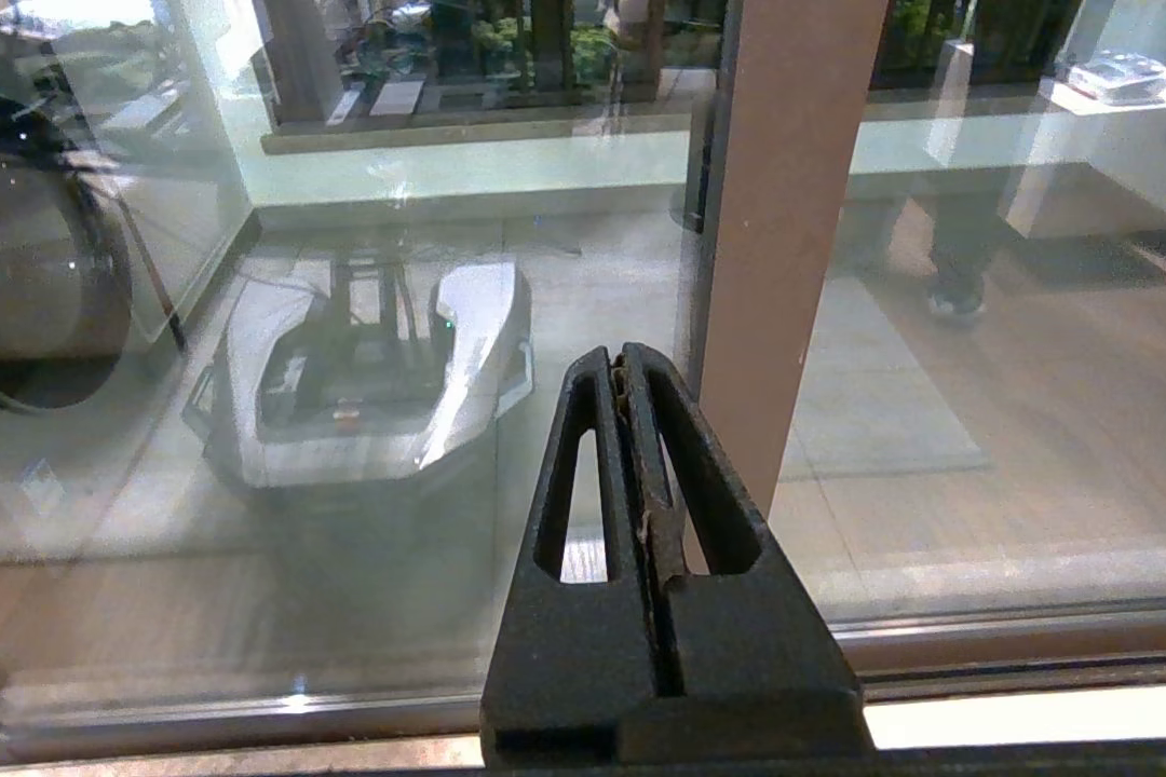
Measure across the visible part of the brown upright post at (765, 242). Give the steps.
Real size ≈ 10.0 cm
Endpoints: (703, 228), (830, 257)
Size in pixels = √((830 - 703)² + (257 - 228)²) = 130 px
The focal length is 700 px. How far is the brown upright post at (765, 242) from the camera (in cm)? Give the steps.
Distance from the camera = focal length × real size / size in pixels = 700 × 10.0 / 130 = 53.8 cm
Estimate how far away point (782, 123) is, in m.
0.461
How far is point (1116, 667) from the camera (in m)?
1.301
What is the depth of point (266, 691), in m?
1.144
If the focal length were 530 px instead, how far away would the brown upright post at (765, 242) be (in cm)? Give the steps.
Distance from the camera = focal length × real size / size in pixels = 530 × 10.0 / 130 = 40.8 cm
